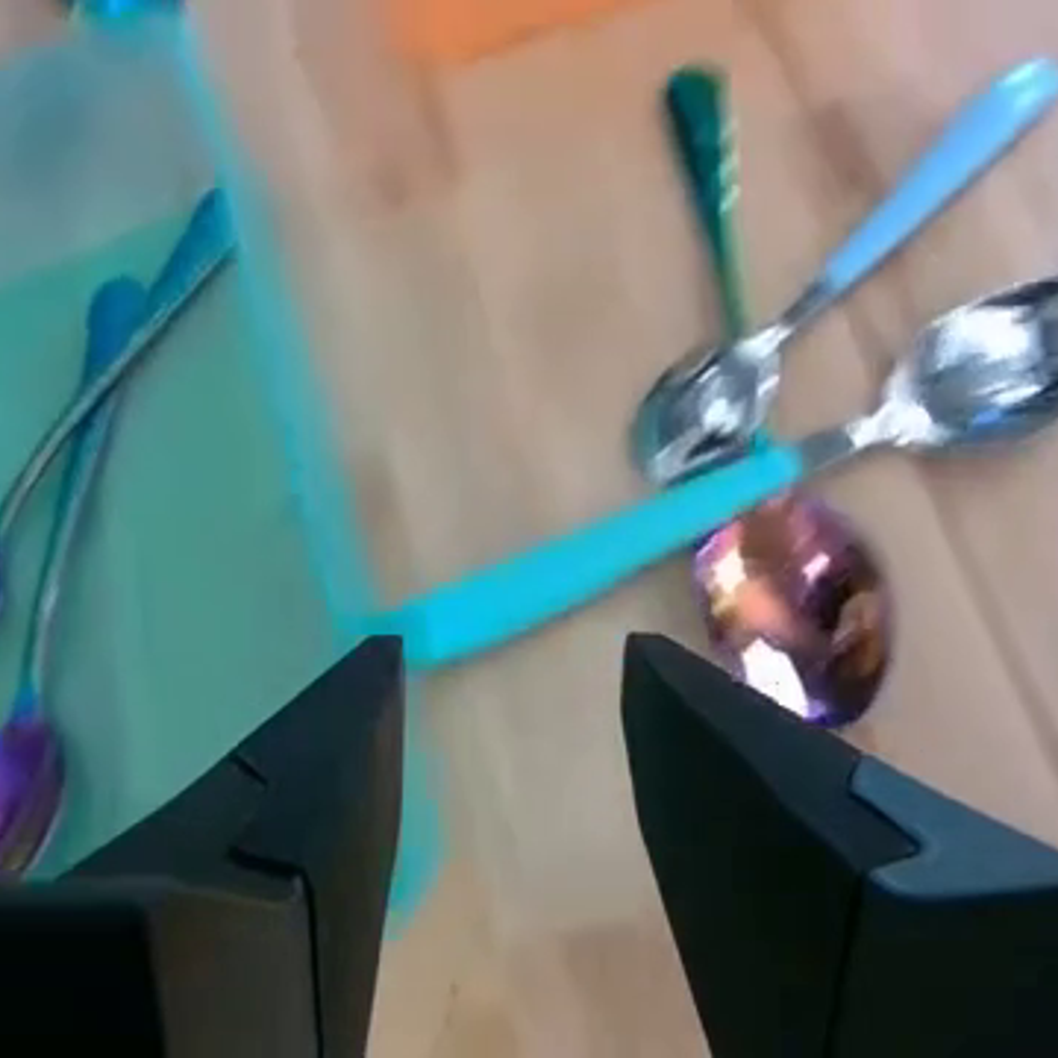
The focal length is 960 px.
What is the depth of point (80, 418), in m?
0.299
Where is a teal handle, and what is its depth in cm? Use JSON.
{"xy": [994, 119], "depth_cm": 25.2}
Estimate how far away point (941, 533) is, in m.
0.231
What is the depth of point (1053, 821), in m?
0.206
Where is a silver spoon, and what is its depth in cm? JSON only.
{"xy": [1021, 354], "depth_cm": 22.1}
